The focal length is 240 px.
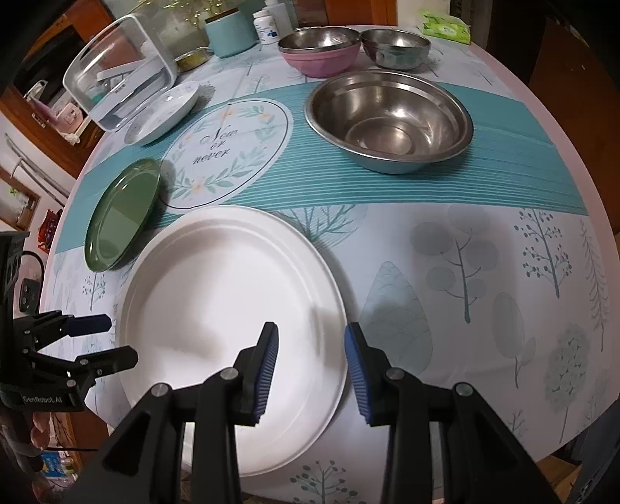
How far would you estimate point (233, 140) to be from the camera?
248 millimetres

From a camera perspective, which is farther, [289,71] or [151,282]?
[289,71]

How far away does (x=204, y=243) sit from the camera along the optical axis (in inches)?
7.88

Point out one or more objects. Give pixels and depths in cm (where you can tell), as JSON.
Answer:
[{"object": "pink bowl", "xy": [318, 57]}, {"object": "teal canister", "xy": [228, 33]}, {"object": "white plate", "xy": [232, 302], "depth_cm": 18.1}, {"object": "large steel bowl", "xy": [387, 120], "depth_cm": 20.9}, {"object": "patterned plate", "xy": [163, 112], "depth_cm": 33.6}, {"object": "green plate", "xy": [124, 216], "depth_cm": 24.7}]

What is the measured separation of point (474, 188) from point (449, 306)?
11.8cm

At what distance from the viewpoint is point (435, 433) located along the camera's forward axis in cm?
11.9

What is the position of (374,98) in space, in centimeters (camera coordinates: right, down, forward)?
(6.8, -18.0, 20.0)

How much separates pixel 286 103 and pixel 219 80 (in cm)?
22.6

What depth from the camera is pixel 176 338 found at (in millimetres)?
181

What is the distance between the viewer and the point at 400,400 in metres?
0.062

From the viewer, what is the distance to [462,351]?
0.138 metres

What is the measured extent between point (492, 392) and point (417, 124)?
0.257 metres

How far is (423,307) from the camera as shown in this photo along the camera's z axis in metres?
0.154

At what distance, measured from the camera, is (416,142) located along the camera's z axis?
7.79 inches

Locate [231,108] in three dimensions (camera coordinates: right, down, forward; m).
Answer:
(-0.116, -0.234, 0.278)

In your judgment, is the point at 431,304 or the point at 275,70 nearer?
the point at 431,304

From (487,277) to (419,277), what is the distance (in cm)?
6.1

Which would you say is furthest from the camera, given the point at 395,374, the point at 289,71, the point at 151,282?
the point at 289,71
